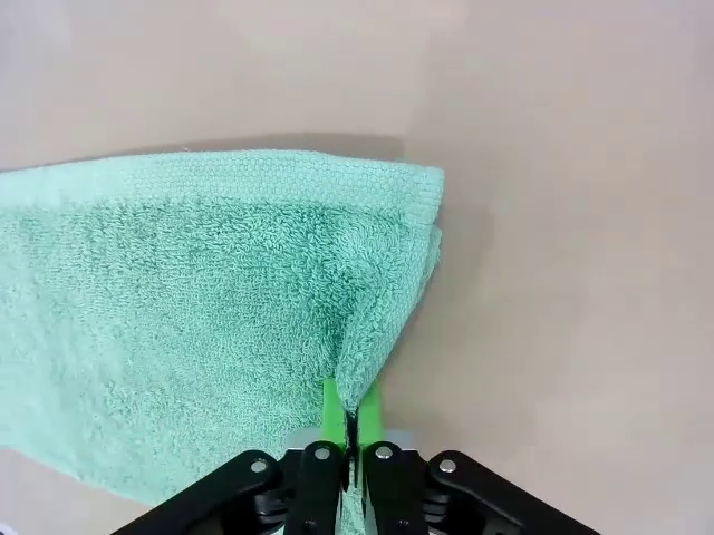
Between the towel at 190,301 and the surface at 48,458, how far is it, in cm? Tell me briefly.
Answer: distance from the surface at 48,458 to the towel at 190,301 is roughly 17.8 centimetres
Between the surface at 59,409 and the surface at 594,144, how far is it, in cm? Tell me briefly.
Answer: distance from the surface at 594,144 to the surface at 59,409 is roughly 26.1 centimetres
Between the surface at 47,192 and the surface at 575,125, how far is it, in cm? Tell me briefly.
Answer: distance from the surface at 575,125 to the surface at 47,192 is roughly 21.3 centimetres
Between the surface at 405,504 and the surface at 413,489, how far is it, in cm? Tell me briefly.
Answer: distance from the surface at 413,489 to the surface at 405,504 is roughly 0.5 centimetres
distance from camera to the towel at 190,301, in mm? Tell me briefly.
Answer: The estimated depth of the towel at 190,301 from the camera is 135 millimetres.
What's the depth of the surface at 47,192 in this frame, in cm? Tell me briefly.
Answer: The z-distance from the camera to the surface at 47,192 is 13.8 centimetres.
